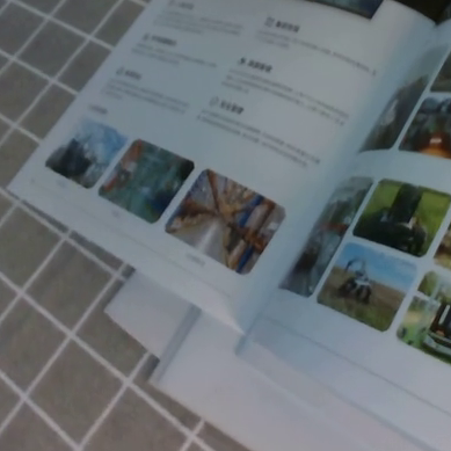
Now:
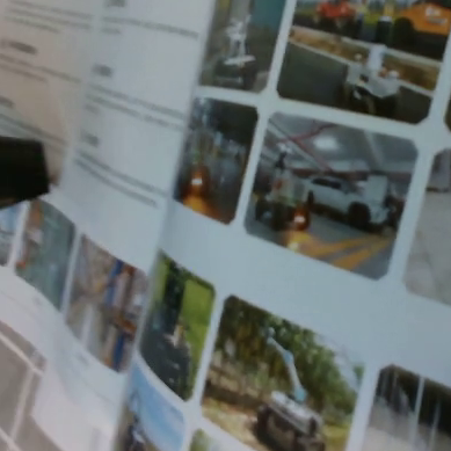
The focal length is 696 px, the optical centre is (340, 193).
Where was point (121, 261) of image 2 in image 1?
[260, 195]
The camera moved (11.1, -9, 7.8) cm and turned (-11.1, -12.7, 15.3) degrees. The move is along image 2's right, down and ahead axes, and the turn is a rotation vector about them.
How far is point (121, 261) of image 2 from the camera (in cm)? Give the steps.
Same point in image 1: (260, 195)
Lens distortion: small
With the camera's turn undone = (260, 195) rotated by (11.1, 12.7, -15.3) degrees = (399, 60)
Shift in x = 399 - 121 = 278 px
Pixels from centre = 399 - 340 = 59 px
Depth = (focal length × move right - pixels from centre × move ahead) / shift = (696 × 11.1 - 59 × 7.8) / 278 = (7725.6 - 460.2) / 278 = 7265.4 / 278 = 26.1 cm
